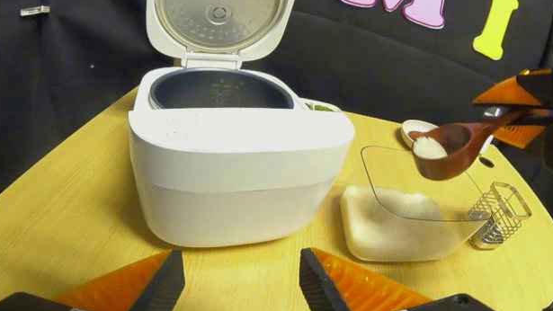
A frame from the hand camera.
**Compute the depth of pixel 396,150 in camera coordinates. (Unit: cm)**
65.6 centimetres

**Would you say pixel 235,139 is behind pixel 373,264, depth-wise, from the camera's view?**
Nope

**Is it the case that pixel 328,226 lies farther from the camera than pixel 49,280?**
Yep

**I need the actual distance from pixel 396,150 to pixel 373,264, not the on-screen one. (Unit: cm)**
38.1 centimetres

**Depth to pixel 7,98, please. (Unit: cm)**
52.2 centimetres

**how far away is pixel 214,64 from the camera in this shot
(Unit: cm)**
46.2 centimetres

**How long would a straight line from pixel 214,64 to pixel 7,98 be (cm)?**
64.0 centimetres

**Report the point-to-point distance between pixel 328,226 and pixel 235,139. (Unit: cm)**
25.4 centimetres

